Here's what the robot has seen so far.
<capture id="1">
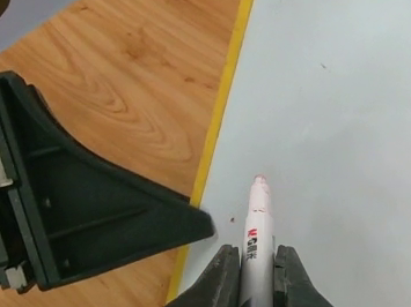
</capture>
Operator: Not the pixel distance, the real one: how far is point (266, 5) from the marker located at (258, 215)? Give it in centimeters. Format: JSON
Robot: {"answer_cm": 9.7}
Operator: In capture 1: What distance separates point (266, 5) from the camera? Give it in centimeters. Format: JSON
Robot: {"answer_cm": 20.9}
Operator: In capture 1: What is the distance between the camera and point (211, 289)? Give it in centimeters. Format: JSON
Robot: {"answer_cm": 10.6}
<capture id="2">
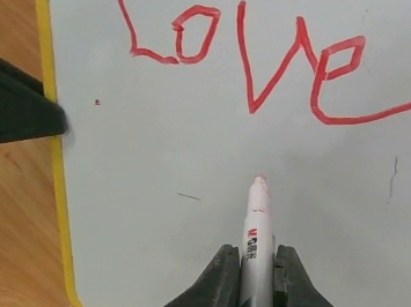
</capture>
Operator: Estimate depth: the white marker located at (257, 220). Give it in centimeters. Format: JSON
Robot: {"answer_cm": 15.6}
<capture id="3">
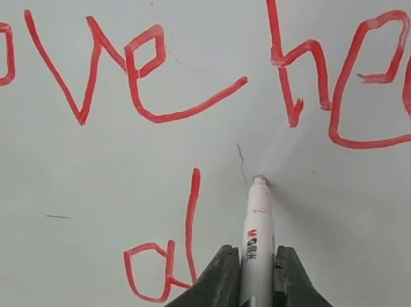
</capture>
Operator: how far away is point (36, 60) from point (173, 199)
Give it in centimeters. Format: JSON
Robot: {"answer_cm": 7.0}
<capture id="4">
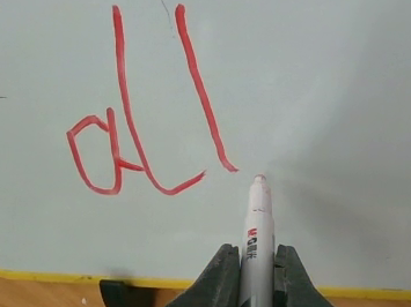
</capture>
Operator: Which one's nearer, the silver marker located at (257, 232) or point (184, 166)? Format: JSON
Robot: {"answer": "silver marker located at (257, 232)"}
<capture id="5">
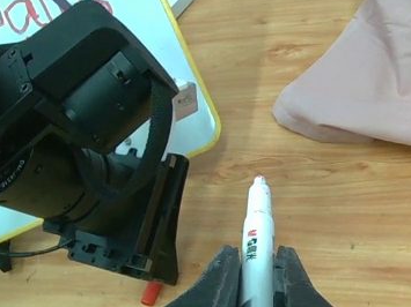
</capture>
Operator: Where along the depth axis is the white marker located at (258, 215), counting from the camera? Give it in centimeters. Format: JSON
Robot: {"answer_cm": 15.7}
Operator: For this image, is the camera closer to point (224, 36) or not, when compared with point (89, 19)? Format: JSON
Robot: {"answer": false}
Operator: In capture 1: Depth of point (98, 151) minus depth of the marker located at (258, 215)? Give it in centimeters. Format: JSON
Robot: {"answer_cm": 31.2}
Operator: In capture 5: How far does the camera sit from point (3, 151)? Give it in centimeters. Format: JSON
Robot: {"answer_cm": 28.0}
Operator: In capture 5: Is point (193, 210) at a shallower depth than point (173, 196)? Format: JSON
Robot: {"answer": false}
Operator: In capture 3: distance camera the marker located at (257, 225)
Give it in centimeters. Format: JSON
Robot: {"answer_cm": 15.2}
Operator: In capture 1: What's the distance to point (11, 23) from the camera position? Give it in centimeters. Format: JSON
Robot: {"answer_cm": 59.0}
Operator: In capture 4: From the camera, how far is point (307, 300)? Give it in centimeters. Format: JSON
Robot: {"answer_cm": 9.6}
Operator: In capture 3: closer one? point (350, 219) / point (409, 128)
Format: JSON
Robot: {"answer": "point (409, 128)"}
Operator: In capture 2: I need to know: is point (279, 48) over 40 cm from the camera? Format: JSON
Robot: {"answer": false}
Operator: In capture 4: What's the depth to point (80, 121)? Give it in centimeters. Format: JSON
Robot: {"answer_cm": 21.6}
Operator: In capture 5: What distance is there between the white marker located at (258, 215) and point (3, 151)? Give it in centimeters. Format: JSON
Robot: {"answer_cm": 17.4}
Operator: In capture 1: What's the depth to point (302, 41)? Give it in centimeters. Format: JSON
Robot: {"answer_cm": 20.7}
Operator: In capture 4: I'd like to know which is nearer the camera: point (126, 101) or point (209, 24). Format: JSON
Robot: {"answer": "point (209, 24)"}
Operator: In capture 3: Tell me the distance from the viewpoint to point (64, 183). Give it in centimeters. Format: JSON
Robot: {"answer_cm": 21.6}
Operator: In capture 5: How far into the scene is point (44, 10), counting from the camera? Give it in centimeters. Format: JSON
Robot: {"answer_cm": 47.9}
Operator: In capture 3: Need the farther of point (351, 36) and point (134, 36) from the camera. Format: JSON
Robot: {"answer": "point (134, 36)"}
